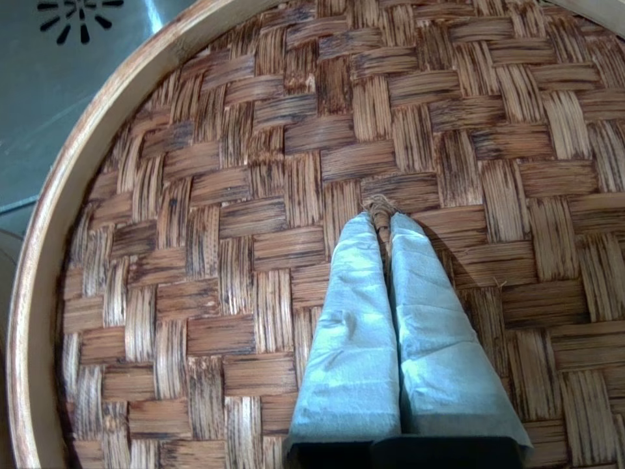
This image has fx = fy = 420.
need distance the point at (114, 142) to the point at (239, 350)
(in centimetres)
10.6 cm or so.
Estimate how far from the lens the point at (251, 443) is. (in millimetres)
The depth is 134 mm.
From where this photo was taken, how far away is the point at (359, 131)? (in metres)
0.147 m from the camera.
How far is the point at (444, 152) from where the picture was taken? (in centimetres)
I'd estimate 13.7 cm.
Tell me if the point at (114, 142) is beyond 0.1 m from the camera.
Yep
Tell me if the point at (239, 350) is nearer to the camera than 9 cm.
Nope
